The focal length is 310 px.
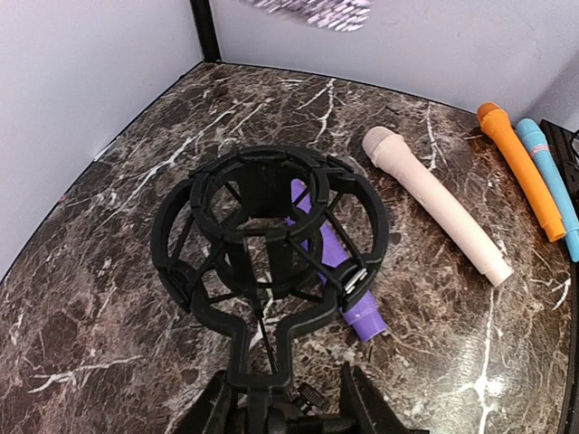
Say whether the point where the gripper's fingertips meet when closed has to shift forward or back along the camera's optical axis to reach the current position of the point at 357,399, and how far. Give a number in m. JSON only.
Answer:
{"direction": "back", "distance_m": 0.022}

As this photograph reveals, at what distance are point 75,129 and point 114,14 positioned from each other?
20.8 centimetres

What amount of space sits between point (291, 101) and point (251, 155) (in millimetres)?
379

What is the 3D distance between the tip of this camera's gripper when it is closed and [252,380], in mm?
18

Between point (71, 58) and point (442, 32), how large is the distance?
1.993 feet

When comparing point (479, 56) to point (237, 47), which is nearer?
point (479, 56)

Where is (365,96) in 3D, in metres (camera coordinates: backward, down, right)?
(-0.472, -0.200, 0.138)

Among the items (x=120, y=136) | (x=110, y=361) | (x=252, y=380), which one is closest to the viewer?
(x=252, y=380)

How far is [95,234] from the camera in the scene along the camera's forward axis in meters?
0.36

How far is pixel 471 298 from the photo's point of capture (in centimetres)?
26.6

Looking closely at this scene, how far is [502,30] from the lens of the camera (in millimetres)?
353

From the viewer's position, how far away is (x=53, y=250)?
347mm

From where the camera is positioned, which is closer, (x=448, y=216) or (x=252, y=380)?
(x=252, y=380)

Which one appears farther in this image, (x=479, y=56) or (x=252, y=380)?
(x=479, y=56)

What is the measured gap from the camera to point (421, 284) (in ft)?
0.93

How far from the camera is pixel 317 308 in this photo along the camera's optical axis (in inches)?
3.79

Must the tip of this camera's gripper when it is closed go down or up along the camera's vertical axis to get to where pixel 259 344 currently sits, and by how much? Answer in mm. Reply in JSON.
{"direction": "down", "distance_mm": 62}

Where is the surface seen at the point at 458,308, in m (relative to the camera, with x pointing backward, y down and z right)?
(-0.263, 0.090, 0.174)

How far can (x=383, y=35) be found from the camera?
473mm

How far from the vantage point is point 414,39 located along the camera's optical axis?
45.0 cm

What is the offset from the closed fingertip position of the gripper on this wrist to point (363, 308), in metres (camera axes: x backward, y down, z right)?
(-0.156, 0.023, 0.066)

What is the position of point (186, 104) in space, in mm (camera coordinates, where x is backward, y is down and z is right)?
(-505, -200, -168)

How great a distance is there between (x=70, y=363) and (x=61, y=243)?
173mm

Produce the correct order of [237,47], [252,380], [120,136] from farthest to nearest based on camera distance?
[237,47]
[120,136]
[252,380]

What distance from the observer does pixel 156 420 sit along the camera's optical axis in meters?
0.23

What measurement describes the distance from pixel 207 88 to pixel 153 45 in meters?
0.15

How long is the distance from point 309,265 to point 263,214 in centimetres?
4.2
